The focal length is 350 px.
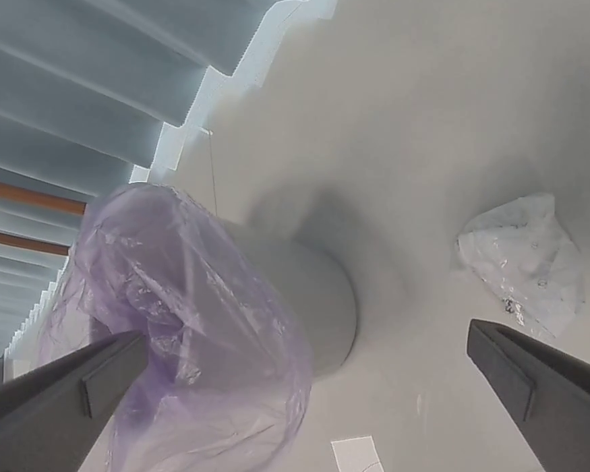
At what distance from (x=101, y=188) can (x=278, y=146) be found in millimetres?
647

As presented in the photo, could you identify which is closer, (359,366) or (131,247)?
(131,247)

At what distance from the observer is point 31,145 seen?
29.92 inches

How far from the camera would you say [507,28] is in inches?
12.74

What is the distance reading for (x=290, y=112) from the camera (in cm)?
57.1

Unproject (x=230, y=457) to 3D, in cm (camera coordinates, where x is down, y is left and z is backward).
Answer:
(16.8, 4.9, -24.6)

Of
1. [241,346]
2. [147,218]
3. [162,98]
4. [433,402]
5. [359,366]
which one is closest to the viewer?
[241,346]

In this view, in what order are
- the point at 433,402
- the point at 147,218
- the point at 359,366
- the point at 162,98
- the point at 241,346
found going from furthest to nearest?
1. the point at 162,98
2. the point at 359,366
3. the point at 433,402
4. the point at 147,218
5. the point at 241,346

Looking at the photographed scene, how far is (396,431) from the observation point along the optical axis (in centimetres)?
36.1

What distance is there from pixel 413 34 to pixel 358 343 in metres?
0.42

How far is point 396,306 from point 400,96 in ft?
0.87

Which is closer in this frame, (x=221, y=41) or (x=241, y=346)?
(x=241, y=346)

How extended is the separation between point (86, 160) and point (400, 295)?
885 millimetres

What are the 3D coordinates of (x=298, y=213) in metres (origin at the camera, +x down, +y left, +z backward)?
(-0.033, -0.005, -0.518)

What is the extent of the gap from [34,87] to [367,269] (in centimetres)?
78.6

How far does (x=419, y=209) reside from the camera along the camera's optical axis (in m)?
0.39

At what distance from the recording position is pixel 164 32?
1.768ft

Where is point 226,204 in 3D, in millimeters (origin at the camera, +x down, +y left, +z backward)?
(-57, 129, -648)

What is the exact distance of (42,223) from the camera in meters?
0.98

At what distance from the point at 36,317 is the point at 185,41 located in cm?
180.0

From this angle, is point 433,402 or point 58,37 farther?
point 58,37

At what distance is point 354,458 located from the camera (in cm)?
39.0

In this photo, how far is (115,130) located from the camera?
782 millimetres
